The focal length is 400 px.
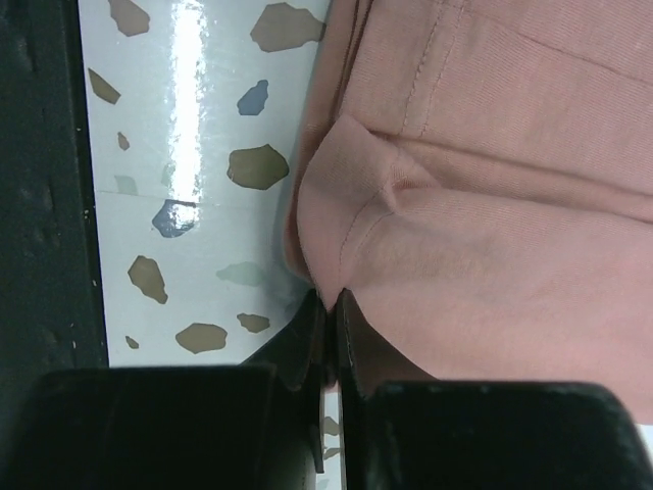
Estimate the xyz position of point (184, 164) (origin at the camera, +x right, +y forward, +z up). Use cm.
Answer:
(-4.7, 12.4, 2.7)

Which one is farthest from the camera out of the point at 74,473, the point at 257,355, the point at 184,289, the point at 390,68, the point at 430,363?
the point at 430,363

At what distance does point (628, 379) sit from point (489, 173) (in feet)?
0.45

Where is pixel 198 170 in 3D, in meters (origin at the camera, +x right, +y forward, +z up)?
(-0.043, 0.126, 0.025)

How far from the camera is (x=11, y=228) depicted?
12.4 cm

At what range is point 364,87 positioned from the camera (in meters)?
0.12

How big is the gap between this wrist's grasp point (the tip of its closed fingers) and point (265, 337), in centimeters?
3.1

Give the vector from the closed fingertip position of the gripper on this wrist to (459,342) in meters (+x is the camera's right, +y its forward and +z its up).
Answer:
(0.054, 0.018, -0.020)

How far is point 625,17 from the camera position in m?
0.12

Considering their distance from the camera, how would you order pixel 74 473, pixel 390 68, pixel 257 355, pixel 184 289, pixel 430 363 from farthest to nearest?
pixel 430 363, pixel 184 289, pixel 390 68, pixel 257 355, pixel 74 473

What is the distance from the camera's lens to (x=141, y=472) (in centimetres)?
2.9

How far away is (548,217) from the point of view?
141 millimetres

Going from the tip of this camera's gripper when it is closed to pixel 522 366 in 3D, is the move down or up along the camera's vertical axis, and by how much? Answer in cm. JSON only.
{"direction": "down", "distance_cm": 3.4}

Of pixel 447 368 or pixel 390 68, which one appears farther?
pixel 447 368

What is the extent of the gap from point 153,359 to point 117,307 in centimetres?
2.6

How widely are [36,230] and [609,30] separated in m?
0.19

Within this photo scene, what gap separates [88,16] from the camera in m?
0.10

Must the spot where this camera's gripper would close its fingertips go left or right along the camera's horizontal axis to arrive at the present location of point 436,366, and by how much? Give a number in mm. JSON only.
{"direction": "right", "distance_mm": 45}

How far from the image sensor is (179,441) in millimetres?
30

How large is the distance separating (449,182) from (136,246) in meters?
0.11

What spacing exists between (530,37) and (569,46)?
0.044 ft

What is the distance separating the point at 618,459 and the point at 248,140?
4.59 inches

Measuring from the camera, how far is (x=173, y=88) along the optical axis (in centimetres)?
11.5

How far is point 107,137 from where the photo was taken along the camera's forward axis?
0.387ft

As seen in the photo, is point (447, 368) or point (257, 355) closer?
point (257, 355)

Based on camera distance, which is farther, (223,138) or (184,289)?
(184,289)

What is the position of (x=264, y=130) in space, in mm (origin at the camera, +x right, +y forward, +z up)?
(-21, 123, 37)
